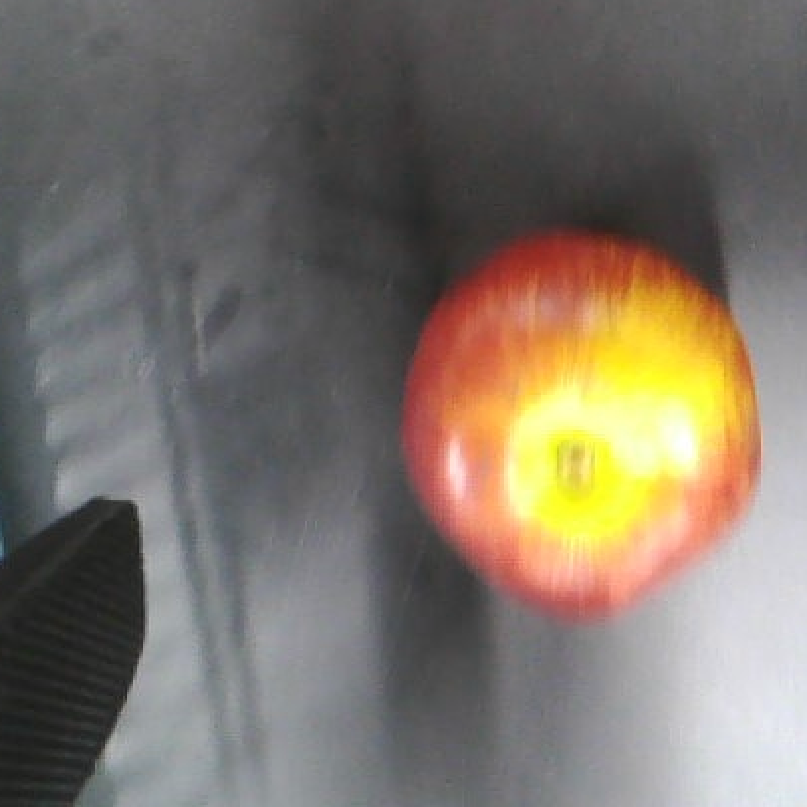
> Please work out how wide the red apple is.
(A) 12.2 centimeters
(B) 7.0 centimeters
B
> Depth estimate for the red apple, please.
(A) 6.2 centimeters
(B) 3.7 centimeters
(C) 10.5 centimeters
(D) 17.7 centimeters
D
